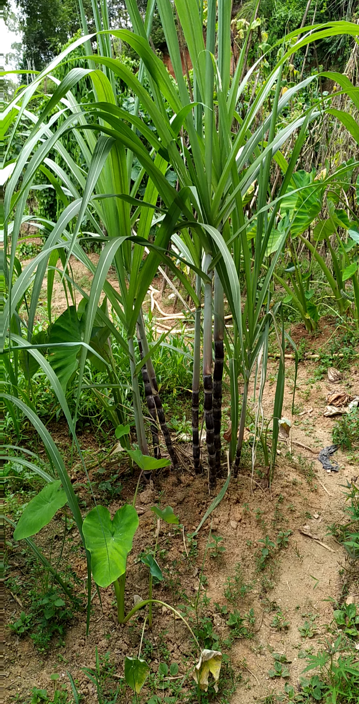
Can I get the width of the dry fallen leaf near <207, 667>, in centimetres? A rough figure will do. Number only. 6
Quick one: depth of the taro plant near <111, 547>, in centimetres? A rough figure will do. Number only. 147
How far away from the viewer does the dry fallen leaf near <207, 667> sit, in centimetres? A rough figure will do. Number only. 151
